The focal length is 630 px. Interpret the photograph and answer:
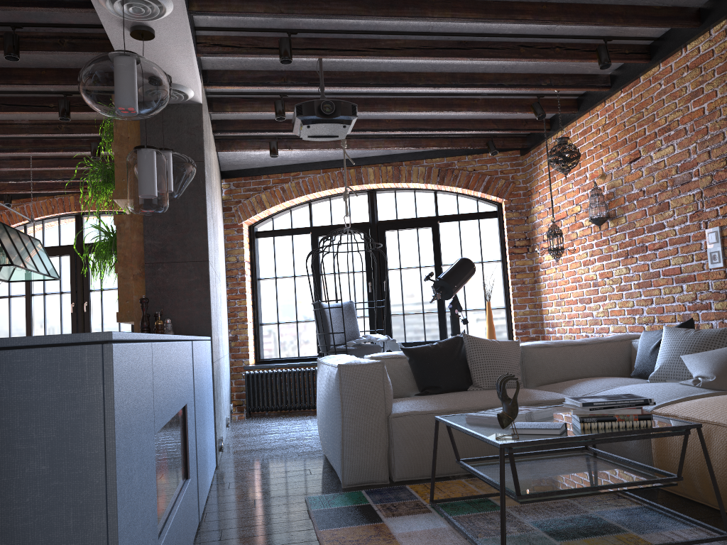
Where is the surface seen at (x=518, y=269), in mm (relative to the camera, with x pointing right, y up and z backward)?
(1639, 77, -6653)

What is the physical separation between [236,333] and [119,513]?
5881mm

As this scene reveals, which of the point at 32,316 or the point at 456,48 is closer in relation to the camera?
the point at 456,48

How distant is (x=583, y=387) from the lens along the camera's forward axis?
150 inches

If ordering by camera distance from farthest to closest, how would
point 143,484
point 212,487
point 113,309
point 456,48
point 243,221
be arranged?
1. point 113,309
2. point 243,221
3. point 456,48
4. point 212,487
5. point 143,484

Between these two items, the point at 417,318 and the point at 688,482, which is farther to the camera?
the point at 417,318

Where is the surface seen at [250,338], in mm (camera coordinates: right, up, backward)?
(-1267, -697, -7044)

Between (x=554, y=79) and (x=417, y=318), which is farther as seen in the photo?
(x=417, y=318)

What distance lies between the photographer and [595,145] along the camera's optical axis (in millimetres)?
5357

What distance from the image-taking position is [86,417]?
1193 millimetres

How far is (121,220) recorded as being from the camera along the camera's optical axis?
4234 millimetres

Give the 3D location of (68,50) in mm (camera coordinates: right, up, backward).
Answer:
(-1779, 1363, -3798)

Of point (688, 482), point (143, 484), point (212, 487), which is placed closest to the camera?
point (143, 484)

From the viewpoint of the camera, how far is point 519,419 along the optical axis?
250cm

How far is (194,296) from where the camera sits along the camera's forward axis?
4.12 metres

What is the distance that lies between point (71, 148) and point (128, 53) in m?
3.68

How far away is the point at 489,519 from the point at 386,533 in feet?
1.43

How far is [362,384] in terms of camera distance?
3334mm

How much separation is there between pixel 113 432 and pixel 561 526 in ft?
6.19

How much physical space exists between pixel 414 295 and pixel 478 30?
134 feet

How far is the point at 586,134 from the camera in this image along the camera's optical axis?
5490mm

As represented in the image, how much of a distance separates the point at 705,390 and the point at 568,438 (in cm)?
138

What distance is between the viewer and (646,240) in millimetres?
4726
